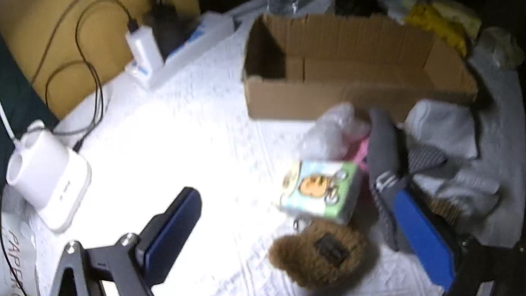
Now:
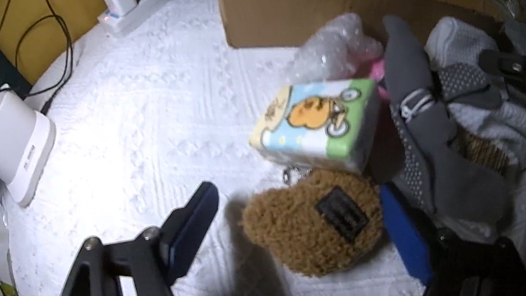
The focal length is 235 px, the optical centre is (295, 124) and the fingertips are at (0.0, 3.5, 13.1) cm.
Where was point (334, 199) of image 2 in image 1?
[325, 240]
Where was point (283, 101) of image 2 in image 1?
[295, 174]
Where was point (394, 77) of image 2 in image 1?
[373, 160]
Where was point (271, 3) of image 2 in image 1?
[285, 93]
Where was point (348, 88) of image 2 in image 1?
[340, 170]
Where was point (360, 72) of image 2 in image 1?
[350, 151]
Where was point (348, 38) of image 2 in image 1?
[343, 126]
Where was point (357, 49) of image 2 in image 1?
[349, 134]
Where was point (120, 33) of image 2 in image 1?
[149, 88]
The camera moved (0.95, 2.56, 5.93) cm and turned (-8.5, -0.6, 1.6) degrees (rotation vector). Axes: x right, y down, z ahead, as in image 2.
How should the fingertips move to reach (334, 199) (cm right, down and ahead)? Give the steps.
Match in image 1: (325, 240)
Lens distortion: too large to triangulate
Depth by eye ≈ 10.1 cm
Right of the camera ≈ 1.7 cm
Down from the camera ≈ 3.4 cm
From the fingertips = (right, down, depth) - fingertips = (1.7, 3.4, 10.1) - (0.0, 3.5, 13.1) = (1.7, -0.1, -3.0) cm
Between the fingers? maybe
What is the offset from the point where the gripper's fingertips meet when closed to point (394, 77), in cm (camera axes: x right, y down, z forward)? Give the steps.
Match in image 1: (373, 160)
Lens distortion: too large to triangulate
Depth by eye ≈ 11.1 cm
Right of the camera ≈ 5.1 cm
Down from the camera ≈ -2.4 cm
From the fingertips = (right, down, depth) - fingertips = (5.1, -2.4, 11.1) - (0.0, 3.5, 13.1) = (5.1, -5.9, -2.0) cm
Between the fingers? no
